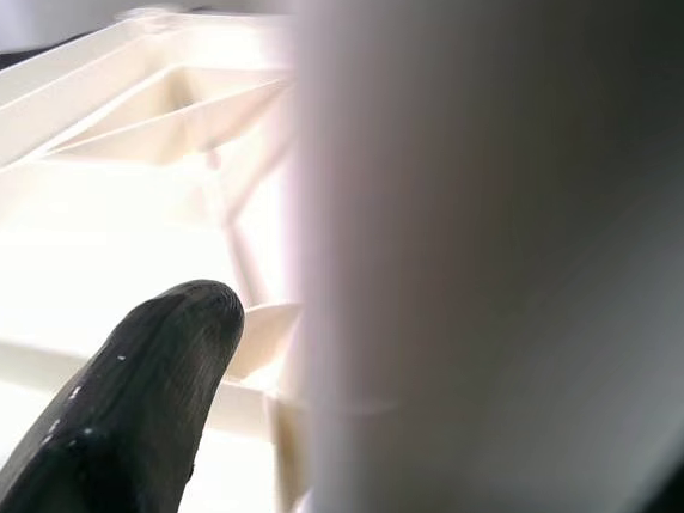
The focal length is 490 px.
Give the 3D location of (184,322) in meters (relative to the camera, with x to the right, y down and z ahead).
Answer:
(-0.024, 0.010, 0.074)

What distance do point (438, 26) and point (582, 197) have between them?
3.2 centimetres

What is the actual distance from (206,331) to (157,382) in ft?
0.049

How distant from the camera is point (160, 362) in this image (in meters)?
0.066

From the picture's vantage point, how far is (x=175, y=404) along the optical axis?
6.7cm

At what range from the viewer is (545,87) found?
6.1 centimetres

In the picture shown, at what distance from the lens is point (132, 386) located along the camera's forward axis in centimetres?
6.2

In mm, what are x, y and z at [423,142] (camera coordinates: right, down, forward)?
(12, -17, 71)

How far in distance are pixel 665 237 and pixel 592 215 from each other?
1.3 centimetres

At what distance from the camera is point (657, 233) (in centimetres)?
7.4

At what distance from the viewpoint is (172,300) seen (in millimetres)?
77

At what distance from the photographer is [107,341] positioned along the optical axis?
0.069 m

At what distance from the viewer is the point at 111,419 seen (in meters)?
0.058

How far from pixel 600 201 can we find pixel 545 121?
0.053 feet

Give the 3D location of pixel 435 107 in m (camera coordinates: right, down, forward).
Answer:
(0.013, -0.021, 0.067)

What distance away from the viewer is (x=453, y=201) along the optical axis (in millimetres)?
74
